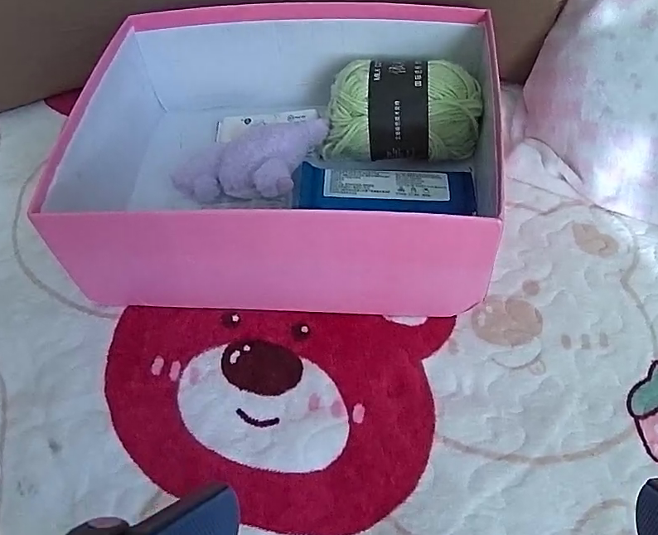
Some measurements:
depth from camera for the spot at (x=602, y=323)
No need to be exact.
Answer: approximately 0.39 meters
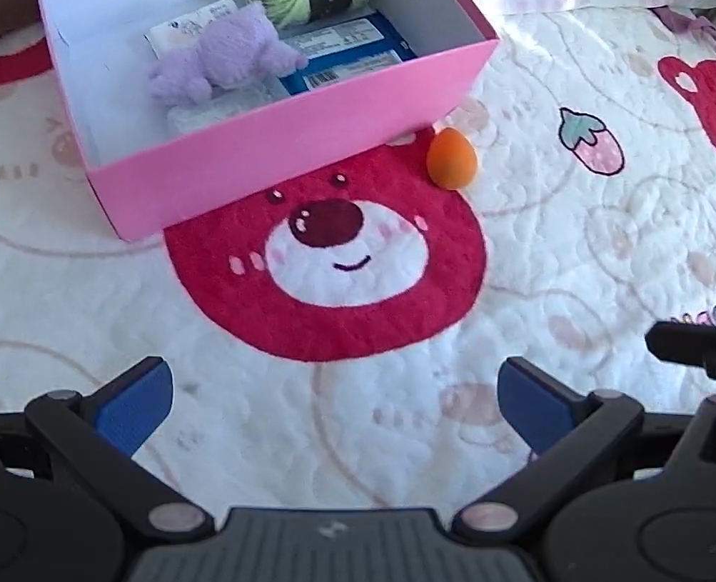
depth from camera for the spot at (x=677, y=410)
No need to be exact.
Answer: approximately 0.38 meters
